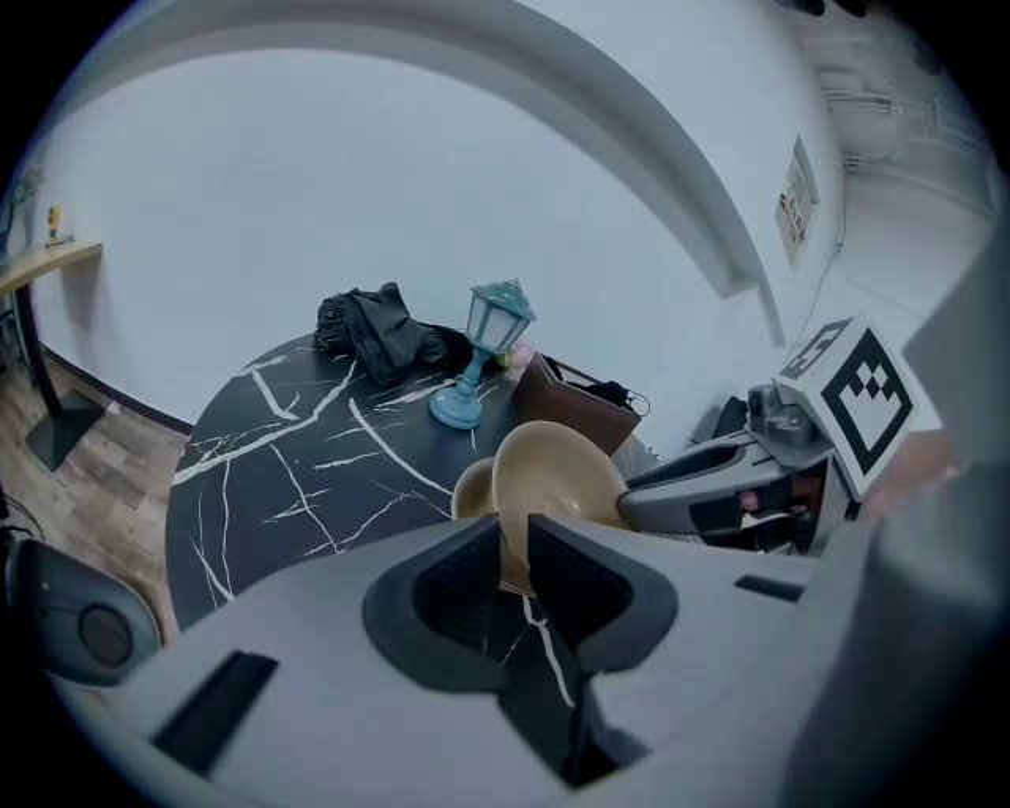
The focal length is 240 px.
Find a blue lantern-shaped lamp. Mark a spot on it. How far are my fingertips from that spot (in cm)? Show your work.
Where the fingertips would meet: pixel (525, 509), depth ≈ 11.0 cm
Blue lantern-shaped lamp: pixel (499, 306), depth ≈ 23.5 cm
Ahead = object depth - fingertip depth = 23.5 - 11.0 = 12.5 cm
Right of the fingertips ≈ -1.8 cm
Down from the fingertips ≈ -15.0 cm
Total distance = √(ahead² + right² + down²) = √(12.5² + (-1.8)² + (-15.0)²) = 19.6 cm
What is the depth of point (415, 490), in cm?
20.0
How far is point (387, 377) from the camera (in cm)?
29.6
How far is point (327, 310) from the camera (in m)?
0.273
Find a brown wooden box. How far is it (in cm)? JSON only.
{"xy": [542, 396], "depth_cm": 35.6}
